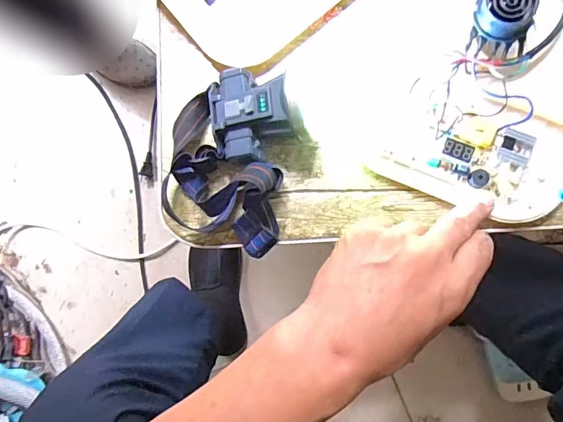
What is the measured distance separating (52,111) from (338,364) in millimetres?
898

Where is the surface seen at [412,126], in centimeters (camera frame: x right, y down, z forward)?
(10.2, -6.6, 32.3)

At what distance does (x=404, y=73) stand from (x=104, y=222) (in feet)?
2.292

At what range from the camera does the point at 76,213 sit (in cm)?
84.6

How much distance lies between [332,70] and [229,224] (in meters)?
0.154

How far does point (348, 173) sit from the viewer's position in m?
0.336

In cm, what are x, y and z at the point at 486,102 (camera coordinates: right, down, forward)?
(15.9, -8.4, 32.1)

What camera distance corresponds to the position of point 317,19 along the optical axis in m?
0.353

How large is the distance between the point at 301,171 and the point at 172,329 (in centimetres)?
32.1

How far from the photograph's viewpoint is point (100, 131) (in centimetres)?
85.7

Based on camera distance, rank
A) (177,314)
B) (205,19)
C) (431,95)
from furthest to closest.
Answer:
(177,314), (205,19), (431,95)

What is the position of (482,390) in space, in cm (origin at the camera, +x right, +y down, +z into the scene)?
(36.9, 32.9, 75.9)

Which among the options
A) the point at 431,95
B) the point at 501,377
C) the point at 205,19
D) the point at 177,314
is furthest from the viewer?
the point at 501,377

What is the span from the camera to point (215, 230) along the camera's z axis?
0.339m

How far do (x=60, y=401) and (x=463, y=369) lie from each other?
2.212ft

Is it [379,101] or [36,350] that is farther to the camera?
[36,350]

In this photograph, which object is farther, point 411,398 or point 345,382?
point 411,398

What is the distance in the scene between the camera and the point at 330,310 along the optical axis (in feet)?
0.816

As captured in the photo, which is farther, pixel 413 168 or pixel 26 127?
pixel 26 127

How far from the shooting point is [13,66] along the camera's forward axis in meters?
0.906

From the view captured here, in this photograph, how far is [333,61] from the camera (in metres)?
0.346

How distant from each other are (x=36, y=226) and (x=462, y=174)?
0.845m

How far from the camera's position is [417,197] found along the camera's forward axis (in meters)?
0.330
